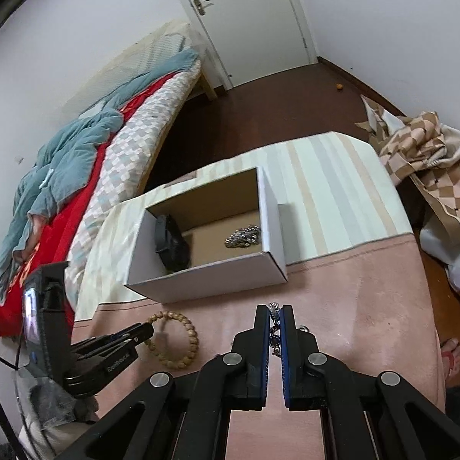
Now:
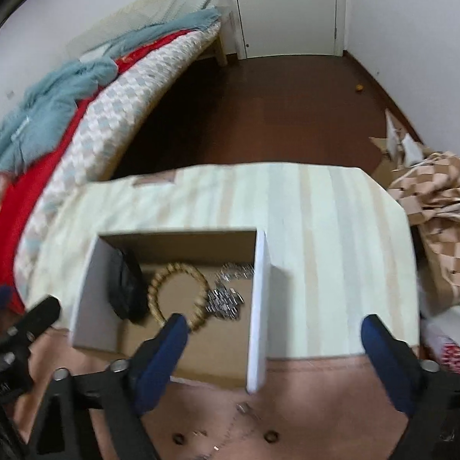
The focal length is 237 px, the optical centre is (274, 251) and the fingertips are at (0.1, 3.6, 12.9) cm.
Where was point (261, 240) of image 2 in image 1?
[261, 174]
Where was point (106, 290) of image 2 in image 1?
[154, 249]
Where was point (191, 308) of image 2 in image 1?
[222, 247]
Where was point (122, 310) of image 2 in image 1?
[168, 257]
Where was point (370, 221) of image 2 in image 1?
[344, 155]
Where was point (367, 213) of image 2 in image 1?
[340, 152]
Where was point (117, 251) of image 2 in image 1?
[160, 217]
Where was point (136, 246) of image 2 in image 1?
[175, 213]
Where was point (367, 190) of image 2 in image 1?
[337, 139]
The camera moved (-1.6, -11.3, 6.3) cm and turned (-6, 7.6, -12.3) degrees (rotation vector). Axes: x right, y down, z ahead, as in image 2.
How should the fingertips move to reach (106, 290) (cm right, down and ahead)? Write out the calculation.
Same point in image 1: (154, 249)
Lens distortion: too large to triangulate
Estimated depth ~ 20.2 cm
Right of the camera ~ -17.8 cm
Down from the camera ~ 4.1 cm
From the fingertips = (right, down, depth) - fingertips = (-17.8, 4.1, 20.2) - (0.1, 3.6, 12.9) = (-17.9, 0.5, 7.3) cm
Between the fingers? no
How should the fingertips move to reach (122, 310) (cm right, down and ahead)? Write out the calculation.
Same point in image 1: (168, 257)
Lens distortion: too large to triangulate
Estimated depth ~ 19.6 cm
Right of the camera ~ -15.3 cm
Down from the camera ~ 5.9 cm
From the fingertips = (right, down, depth) - fingertips = (-15.3, 5.9, 19.6) - (0.1, 3.6, 12.9) = (-15.4, 2.3, 6.7) cm
Between the fingers? no
